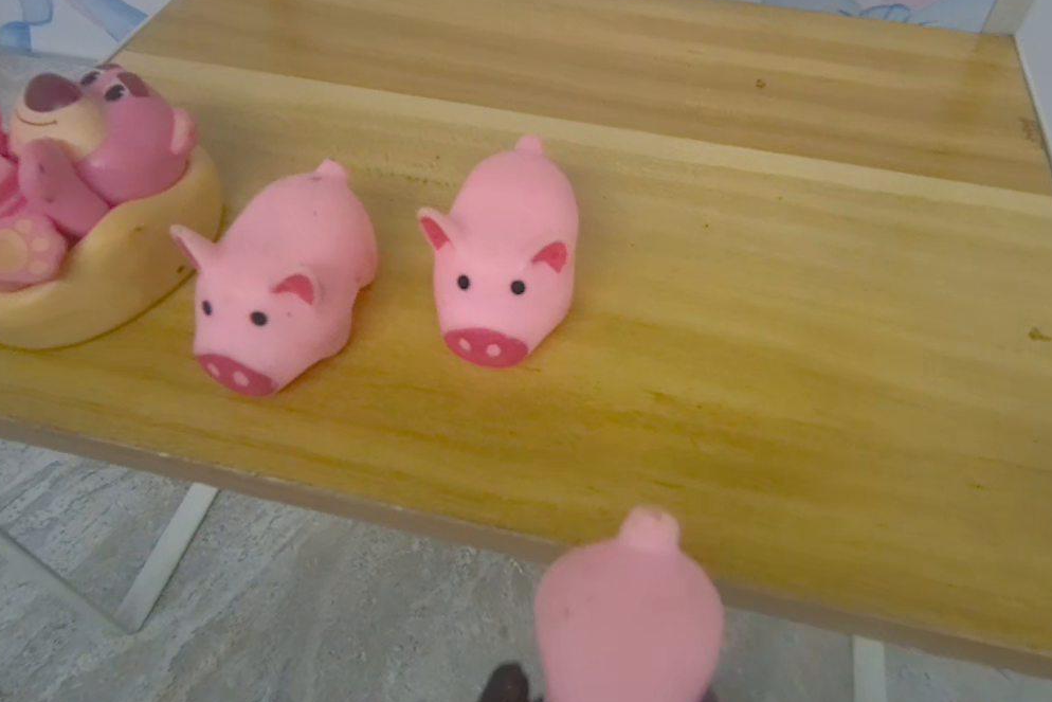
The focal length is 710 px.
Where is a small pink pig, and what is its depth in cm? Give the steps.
Position in the image: (288, 266)
Opposite edges: (247, 208), (315, 362)
Size in pixels = √((315 − 247)² + (362 − 208)²) = 168 px
Actual size ≈ 3.4 cm
Distance = focal length × actual size / size in pixels = 710 × 3.4 / 168 = 14.4 cm
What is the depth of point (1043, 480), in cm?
14.7
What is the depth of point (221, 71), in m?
0.226
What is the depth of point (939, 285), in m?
0.179
